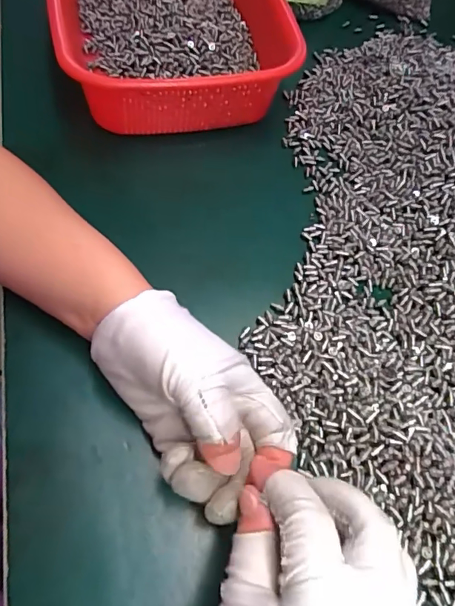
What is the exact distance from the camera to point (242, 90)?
1.188 feet

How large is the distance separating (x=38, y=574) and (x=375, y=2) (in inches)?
24.27

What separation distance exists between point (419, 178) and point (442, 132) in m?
0.050

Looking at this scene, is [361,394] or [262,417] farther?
[361,394]

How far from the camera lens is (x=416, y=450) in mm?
288

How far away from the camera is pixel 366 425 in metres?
0.292

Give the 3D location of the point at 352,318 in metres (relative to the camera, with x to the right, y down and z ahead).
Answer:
(0.090, 0.009, 0.335)

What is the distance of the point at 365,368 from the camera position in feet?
1.007

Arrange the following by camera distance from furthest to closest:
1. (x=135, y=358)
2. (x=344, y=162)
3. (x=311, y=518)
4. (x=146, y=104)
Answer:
(x=344, y=162) > (x=146, y=104) > (x=135, y=358) > (x=311, y=518)

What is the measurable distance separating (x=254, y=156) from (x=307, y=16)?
21.7 centimetres

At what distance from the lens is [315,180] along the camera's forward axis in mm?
391

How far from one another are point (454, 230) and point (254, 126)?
0.638ft

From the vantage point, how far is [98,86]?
1.046 ft

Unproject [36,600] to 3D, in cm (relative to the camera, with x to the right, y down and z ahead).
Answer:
(-9.7, 14.9, 25.2)

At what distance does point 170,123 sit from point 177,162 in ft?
0.111

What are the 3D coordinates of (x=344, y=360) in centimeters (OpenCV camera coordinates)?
(7.7, 3.6, 30.8)

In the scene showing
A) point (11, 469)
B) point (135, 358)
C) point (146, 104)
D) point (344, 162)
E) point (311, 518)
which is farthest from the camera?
point (344, 162)

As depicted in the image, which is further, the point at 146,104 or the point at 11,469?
the point at 146,104

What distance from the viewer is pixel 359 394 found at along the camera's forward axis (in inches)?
11.68

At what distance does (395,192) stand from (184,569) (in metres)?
0.311

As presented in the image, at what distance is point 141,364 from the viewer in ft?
0.787

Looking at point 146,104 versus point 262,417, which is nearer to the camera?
point 262,417

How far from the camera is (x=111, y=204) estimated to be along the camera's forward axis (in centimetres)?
38.2
